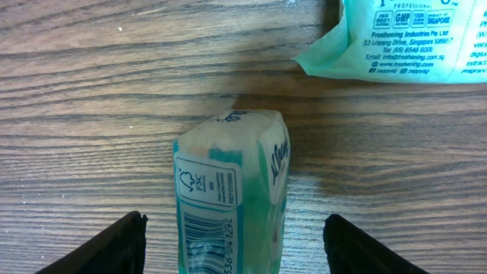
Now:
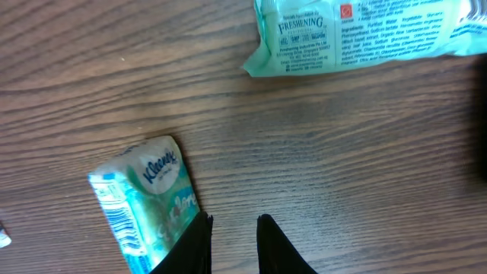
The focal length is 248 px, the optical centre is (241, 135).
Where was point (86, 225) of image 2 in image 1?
[44, 243]
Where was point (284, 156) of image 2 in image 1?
[325, 194]
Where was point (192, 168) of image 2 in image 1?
hidden
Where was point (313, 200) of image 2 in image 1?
hidden
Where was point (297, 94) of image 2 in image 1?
[361, 111]
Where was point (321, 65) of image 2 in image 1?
[429, 69]
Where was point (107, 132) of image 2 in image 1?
[86, 127]
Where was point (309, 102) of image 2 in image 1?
[376, 124]
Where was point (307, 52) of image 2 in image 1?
[415, 45]
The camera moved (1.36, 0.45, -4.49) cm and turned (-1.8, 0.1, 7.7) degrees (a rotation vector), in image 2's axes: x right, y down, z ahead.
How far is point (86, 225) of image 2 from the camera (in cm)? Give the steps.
Match in image 1: (44, 243)
Lens distortion: small
Without the rotation = (44, 243) rotated by (1.8, -0.1, -7.7) degrees = (62, 259)
Disparity in y = 259 - 225 = 34 px
Pixels from centre = 259 - 135 = 124 px
Depth = (focal length · move down - pixels from centre · move ahead) / disparity = (248 · 0.45 - 124 · (-4.49)) / 34 = (111.6 - (-556.76)) / 34 = 668.36 / 34 = 19.7 cm
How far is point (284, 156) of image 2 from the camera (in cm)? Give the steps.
Match in image 1: (325, 194)
Lens distortion: small
Without the rotation = (325, 194) rotated by (1.8, -0.1, -7.7) degrees = (331, 174)
Disparity in x = 331 - 284 = 47 px
Pixels from centre = 331 - 241 = 90 px
Depth = (focal length · move right - pixels from centre · move ahead) / disparity = (248 · 1.36 - 90 · (-4.49)) / 47 = (337.28 - (-404.1)) / 47 = 741.38 / 47 = 15.8 cm
